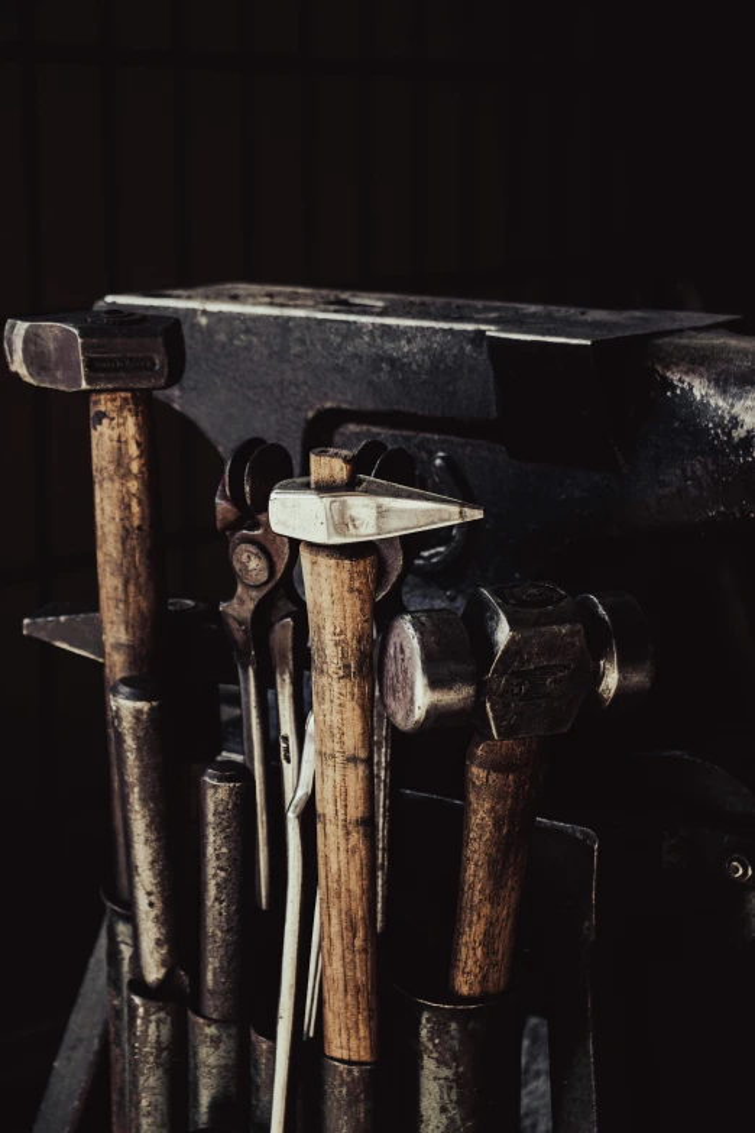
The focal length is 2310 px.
Measured point to point, the blacksmith hammer @ x=514, y=724 and the pair of pliers @ x=259, y=607 are 0.2 metres apart.
The pair of pliers @ x=259, y=607 has a depth from the camera of 1.2 metres.
The blacksmith hammer @ x=514, y=724 sits 1.1 metres from the camera.
The z-distance from the camera to point x=586, y=934 is 1.2 metres.
From the lens, point x=337, y=591 is about 1.1 metres away.
The scene depth at point x=731, y=870 is 1.2 metres.
